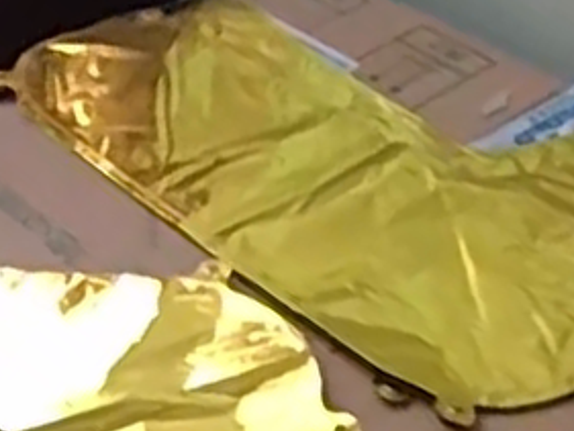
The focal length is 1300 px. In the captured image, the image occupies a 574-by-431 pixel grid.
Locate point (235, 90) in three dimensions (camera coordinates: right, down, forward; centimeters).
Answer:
(-2.9, -6.9, 72.4)

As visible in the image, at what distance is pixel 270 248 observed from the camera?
0.620 meters

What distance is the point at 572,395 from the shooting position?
545 mm

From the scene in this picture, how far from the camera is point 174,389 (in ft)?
1.766

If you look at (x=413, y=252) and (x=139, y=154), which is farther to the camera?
(x=139, y=154)

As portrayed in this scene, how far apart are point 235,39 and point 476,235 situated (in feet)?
0.741

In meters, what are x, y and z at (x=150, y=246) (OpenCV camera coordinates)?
(-0.067, 0.015, 0.629)

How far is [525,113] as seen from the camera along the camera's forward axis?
2.330ft

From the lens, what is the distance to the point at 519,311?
0.574m

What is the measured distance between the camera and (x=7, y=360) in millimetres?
555

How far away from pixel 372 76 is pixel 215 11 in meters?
0.124

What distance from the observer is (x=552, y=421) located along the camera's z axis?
53.5 cm

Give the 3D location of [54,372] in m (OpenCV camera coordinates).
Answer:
(-0.100, 0.068, 0.552)

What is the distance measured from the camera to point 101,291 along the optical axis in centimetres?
57.9

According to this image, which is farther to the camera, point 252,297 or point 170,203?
point 170,203

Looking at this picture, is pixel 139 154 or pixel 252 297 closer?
pixel 252 297

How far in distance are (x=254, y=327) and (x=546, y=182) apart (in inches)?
7.10

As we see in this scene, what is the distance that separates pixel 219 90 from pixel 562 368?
10.49 inches

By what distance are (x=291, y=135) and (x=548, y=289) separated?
17.3 centimetres

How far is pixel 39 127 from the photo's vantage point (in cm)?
68.6

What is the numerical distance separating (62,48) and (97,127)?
88 mm
